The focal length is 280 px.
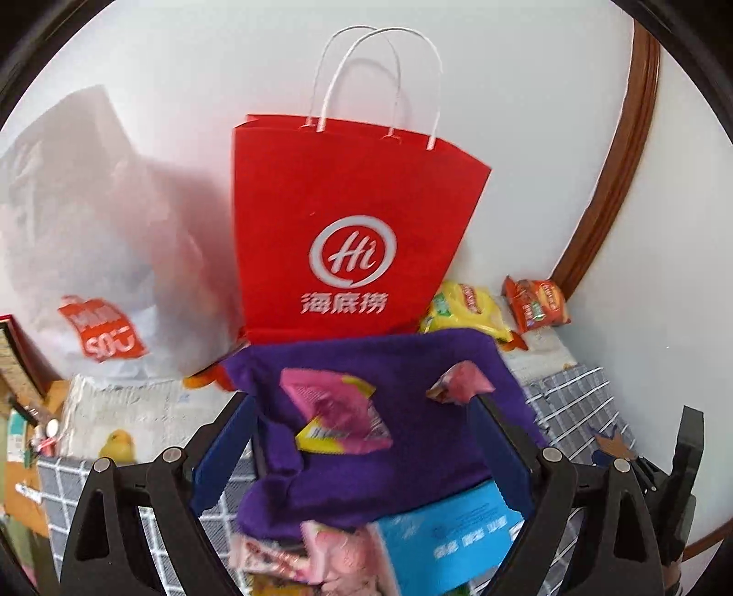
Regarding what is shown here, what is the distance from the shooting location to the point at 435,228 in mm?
265

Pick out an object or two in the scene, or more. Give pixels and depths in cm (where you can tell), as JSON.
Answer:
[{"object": "cloth", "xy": [412, 440], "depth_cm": 29.5}, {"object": "white plastic bag", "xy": [92, 238]}]

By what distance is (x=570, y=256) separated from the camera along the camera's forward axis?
1.752 feet

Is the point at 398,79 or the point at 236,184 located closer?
the point at 236,184

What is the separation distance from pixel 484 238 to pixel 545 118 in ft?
0.83

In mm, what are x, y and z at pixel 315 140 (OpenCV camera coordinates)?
(-34, -132, 177)

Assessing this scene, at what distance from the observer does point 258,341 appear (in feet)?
1.05

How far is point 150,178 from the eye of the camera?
0.572 ft

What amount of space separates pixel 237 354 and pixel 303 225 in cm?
16.1

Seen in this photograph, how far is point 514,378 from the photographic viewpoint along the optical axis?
0.34 m

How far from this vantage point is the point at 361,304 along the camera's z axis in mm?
320

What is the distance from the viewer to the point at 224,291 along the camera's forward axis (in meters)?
0.31

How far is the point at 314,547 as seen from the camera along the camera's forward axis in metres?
0.16

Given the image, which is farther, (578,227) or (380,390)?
(578,227)

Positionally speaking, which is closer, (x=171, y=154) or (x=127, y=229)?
(x=127, y=229)

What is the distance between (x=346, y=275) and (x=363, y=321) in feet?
0.24

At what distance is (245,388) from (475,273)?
443 mm

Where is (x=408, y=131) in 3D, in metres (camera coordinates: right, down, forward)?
(0.057, -0.222, 0.278)
